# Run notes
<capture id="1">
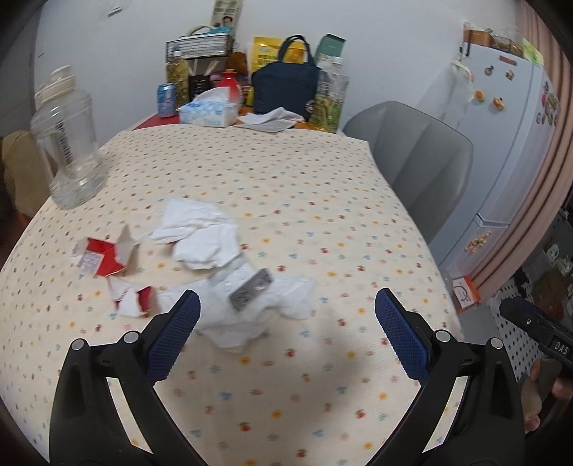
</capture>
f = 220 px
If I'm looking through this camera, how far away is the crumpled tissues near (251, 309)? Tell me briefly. Maybe 16.6 centimetres.
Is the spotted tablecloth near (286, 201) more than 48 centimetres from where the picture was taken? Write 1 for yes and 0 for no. 0
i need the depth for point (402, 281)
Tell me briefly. Somewhere near 22.8 centimetres.
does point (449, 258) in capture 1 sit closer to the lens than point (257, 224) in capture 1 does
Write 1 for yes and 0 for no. 0
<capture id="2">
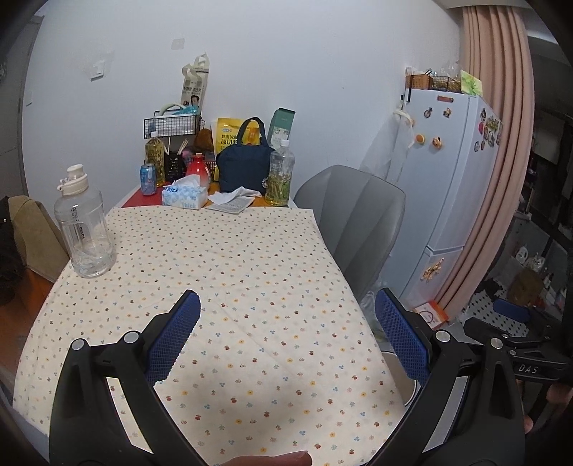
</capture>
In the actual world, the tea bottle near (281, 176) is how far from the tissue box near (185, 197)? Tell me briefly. 32.9 centimetres
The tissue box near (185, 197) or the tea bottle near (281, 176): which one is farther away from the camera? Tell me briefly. That would be the tea bottle.
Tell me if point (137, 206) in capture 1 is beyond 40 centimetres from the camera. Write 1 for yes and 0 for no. 0
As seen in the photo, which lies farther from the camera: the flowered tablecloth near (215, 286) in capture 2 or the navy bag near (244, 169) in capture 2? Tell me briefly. It's the navy bag.
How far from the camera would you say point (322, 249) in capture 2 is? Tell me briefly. Somewhere near 57.9 centimetres.
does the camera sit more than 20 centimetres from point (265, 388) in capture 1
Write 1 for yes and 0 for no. 0
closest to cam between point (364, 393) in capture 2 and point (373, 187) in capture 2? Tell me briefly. Point (364, 393) in capture 2 is nearer.
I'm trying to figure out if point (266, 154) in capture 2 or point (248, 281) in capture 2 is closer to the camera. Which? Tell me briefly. Point (248, 281) in capture 2 is closest.
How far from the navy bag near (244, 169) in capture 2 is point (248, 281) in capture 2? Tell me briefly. I'd say 48.2 centimetres.
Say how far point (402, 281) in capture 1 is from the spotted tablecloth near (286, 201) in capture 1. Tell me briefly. Somewhere around 18.6 centimetres.
